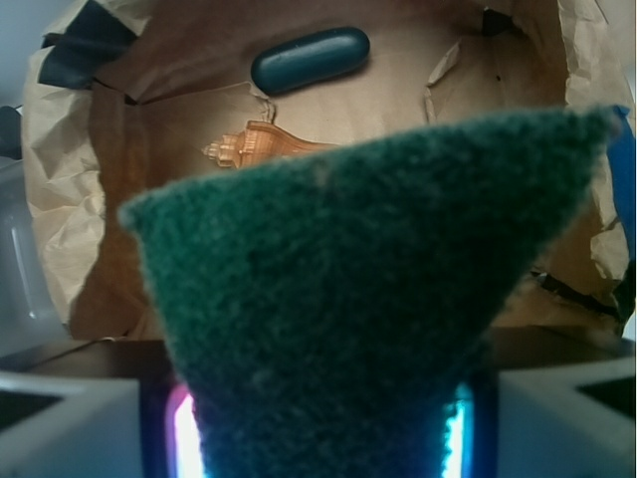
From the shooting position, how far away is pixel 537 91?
180 mm

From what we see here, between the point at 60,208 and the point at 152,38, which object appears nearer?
the point at 60,208

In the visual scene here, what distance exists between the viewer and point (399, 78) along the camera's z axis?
20.0 centimetres

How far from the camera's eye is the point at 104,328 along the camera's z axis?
131 mm

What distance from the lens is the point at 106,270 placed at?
0.130m

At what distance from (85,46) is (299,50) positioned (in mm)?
116

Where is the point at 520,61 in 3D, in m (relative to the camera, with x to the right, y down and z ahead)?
(0.129, -0.108, 0.182)

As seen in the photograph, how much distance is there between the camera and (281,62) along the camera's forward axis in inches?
7.52

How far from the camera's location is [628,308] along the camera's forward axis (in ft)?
0.295

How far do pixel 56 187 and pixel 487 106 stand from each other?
23.2 cm

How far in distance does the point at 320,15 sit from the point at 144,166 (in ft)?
0.488

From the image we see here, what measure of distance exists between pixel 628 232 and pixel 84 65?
19.7 centimetres

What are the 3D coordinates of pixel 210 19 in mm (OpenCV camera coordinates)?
(-53, -128, 180)

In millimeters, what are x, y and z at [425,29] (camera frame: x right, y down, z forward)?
(76, -133, 194)

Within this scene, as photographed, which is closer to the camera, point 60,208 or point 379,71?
point 60,208

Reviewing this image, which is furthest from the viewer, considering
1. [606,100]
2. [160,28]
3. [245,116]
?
[245,116]

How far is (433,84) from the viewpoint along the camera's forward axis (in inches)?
7.42

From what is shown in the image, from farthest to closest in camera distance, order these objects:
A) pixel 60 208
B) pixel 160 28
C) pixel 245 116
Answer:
pixel 245 116 → pixel 160 28 → pixel 60 208

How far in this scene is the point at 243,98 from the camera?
20.9cm

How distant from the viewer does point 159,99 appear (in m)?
0.215

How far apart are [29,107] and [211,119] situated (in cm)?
11.1

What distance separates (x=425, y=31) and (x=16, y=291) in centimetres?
44.7

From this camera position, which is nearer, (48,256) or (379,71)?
(48,256)
